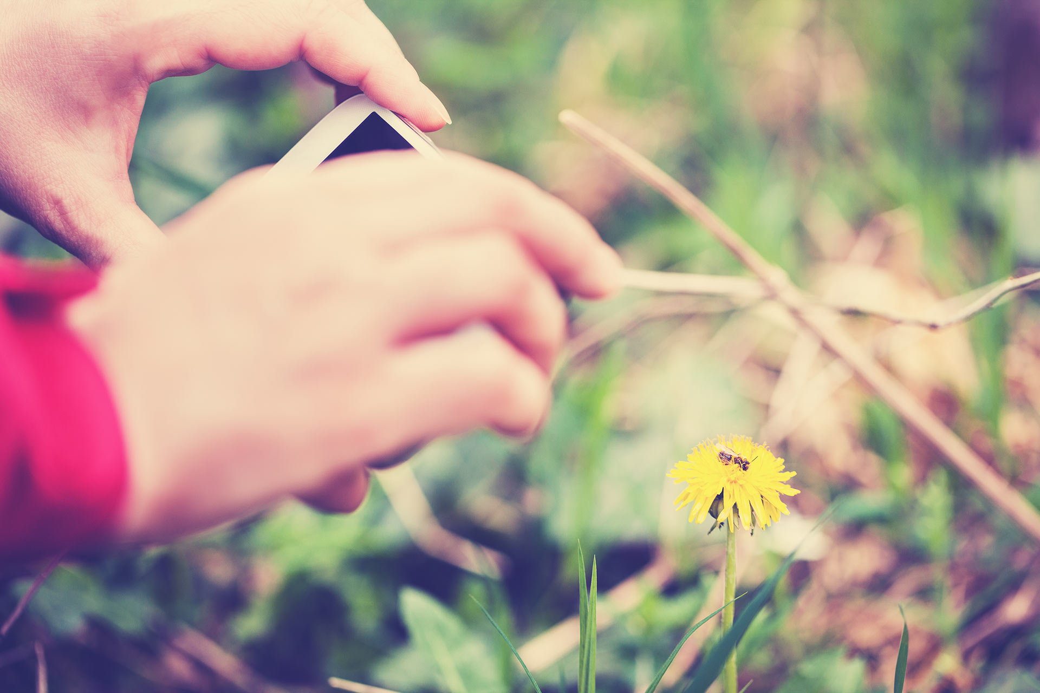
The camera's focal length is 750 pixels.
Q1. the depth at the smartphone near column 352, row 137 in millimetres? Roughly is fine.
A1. About 252 mm.

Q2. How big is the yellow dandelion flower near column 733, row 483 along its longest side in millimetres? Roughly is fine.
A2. About 38 mm.

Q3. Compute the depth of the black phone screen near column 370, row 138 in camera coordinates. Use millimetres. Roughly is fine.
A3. About 254 mm.

